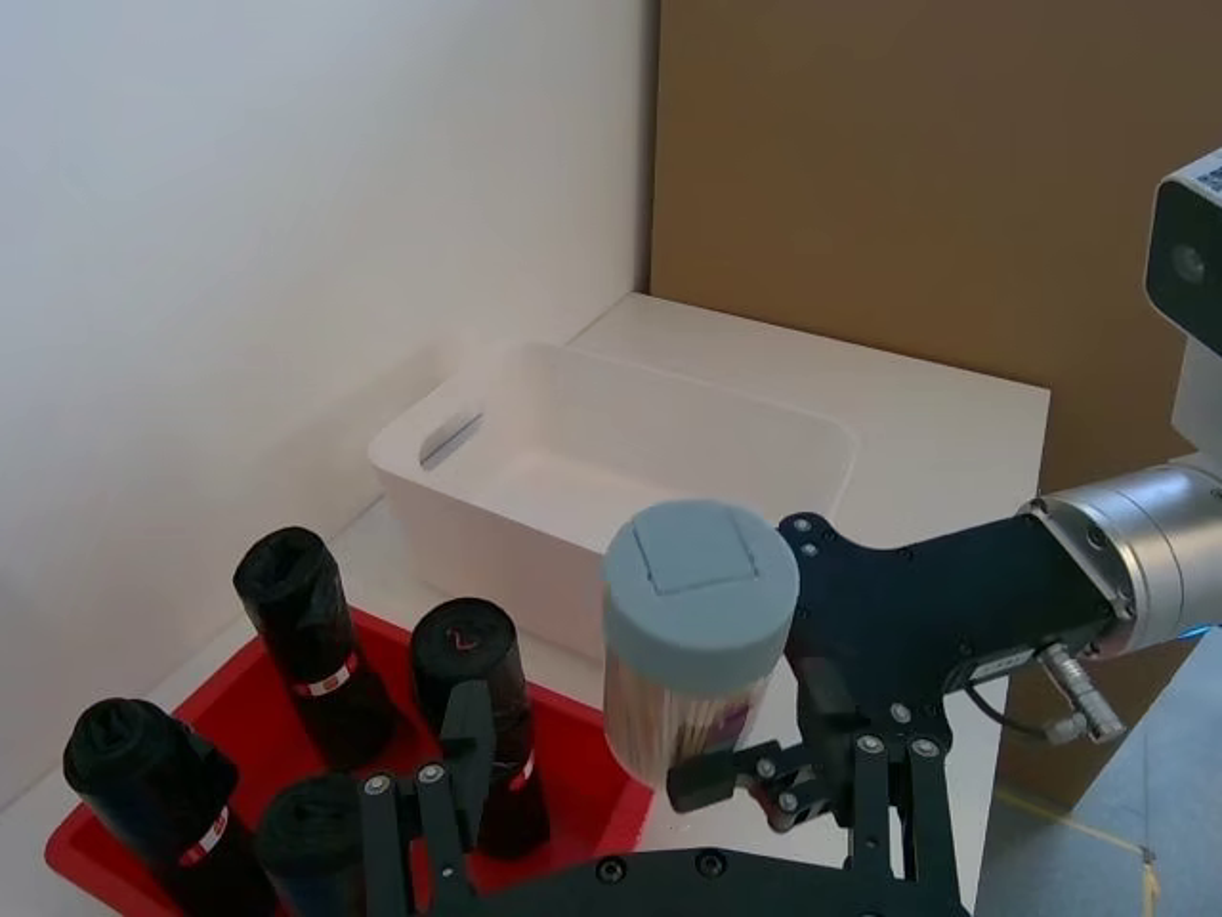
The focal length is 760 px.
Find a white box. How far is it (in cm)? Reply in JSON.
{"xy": [516, 472], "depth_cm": 66.7}
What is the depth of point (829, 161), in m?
0.785
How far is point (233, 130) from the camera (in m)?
0.436
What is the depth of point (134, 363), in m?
0.420
